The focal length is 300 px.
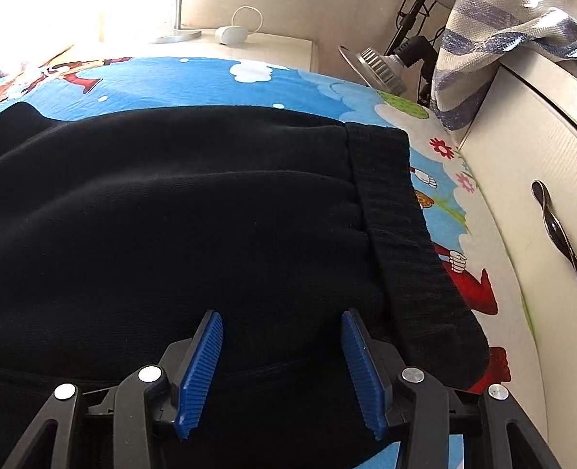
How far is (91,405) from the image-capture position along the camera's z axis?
60 mm

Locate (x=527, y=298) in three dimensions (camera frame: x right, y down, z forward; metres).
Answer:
(0.213, 0.054, 0.197)

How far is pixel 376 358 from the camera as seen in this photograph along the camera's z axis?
83mm

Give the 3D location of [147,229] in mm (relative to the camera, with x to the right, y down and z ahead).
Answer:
(-65, -3, 127)

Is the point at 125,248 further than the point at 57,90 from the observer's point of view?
No

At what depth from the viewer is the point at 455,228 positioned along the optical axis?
230 mm

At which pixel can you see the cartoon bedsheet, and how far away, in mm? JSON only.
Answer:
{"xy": [183, 71], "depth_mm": 341}

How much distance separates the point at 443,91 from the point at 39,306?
0.42m

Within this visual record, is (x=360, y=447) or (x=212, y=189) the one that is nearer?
(x=360, y=447)

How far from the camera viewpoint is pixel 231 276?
0.12 metres

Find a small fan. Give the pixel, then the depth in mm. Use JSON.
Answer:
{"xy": [371, 66], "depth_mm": 457}

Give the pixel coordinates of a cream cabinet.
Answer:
[569,215]

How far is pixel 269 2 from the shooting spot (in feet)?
1.97

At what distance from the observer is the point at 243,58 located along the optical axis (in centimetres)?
48.4

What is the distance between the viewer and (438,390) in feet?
0.21

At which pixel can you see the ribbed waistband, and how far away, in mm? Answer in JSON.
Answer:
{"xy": [400, 225], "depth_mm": 152}

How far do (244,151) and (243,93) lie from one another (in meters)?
0.18

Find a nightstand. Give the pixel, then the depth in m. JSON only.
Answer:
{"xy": [260, 42], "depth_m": 0.588}

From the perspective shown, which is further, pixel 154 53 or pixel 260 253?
pixel 154 53

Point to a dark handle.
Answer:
(564,244)

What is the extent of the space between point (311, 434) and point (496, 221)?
281 millimetres

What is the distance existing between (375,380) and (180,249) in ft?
0.32

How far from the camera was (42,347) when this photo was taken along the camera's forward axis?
3.71 inches
